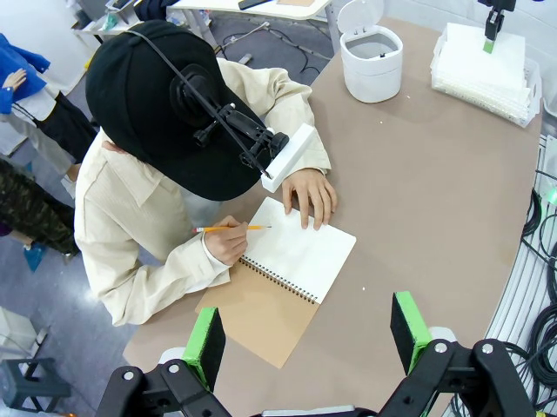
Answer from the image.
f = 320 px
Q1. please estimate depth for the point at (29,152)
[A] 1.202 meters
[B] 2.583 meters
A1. [B]

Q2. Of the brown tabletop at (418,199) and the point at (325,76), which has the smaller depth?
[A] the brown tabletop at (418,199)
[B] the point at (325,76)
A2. [A]

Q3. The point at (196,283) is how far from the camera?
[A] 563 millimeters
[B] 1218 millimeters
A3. [A]

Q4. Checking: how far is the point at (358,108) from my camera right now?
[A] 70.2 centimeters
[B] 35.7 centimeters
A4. [A]

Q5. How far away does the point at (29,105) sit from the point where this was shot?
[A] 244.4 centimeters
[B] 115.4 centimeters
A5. [B]

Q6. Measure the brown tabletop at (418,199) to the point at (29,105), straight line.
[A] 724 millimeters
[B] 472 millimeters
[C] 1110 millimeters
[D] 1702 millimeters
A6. [D]

